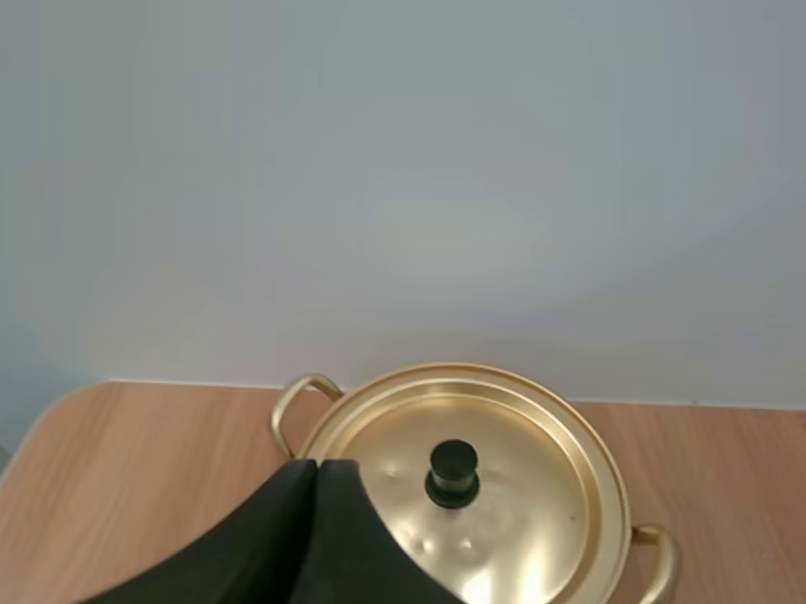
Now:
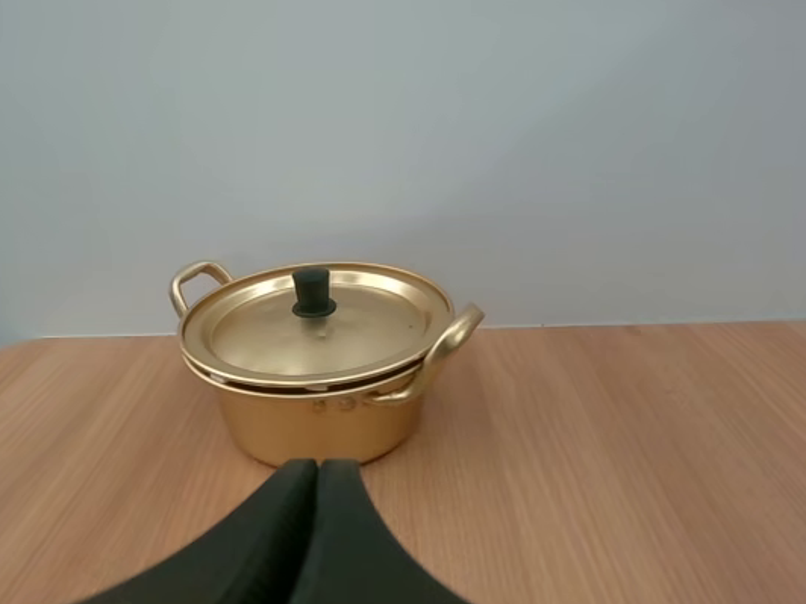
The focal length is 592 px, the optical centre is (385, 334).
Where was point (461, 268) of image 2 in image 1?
[607, 344]
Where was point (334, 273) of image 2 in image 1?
[464, 390]
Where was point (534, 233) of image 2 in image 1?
[710, 316]
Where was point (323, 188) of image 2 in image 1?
[449, 261]
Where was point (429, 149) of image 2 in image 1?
[597, 226]
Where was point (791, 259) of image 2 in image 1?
out of view
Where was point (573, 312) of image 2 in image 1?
[733, 389]
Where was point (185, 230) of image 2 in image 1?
[274, 294]
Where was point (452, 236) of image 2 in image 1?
[604, 314]
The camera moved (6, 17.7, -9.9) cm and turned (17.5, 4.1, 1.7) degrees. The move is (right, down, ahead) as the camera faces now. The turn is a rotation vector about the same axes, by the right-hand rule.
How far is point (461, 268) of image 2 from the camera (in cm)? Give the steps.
Match in image 1: (607, 344)
Lens distortion: small
Corrected for the turn = (607, 344) rotated by (-17.5, -4.1, -1.7) degrees = (573, 523)
Parallax in y = 523 − 268 = 255 px
Pixels from centre = 523 − 334 = 189 px
Depth = (focal length × move down − pixels from centre × move ahead) ÷ parallax = (592 × 17.7 − 189 × (-9.9)) ÷ 255 = (10478.4 − (-1871.1)) ÷ 255 = 12349.5 ÷ 255 = 48.4 cm
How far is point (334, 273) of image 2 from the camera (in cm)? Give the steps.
Match in image 1: (464, 390)
Lens distortion: small
Corrected for the turn = (464, 390) rotated by (-17.5, -4.1, -1.7) degrees = (430, 581)
Parallax in y = 581 − 273 = 308 px
Pixels from centre = 581 − 334 = 247 px
Depth = (focal length × move down − pixels from centre × move ahead) ÷ parallax = (592 × 17.7 − 247 × (-9.9)) ÷ 308 = (10478.4 − (-2445.3)) ÷ 308 = 12923.7 ÷ 308 = 42.0 cm
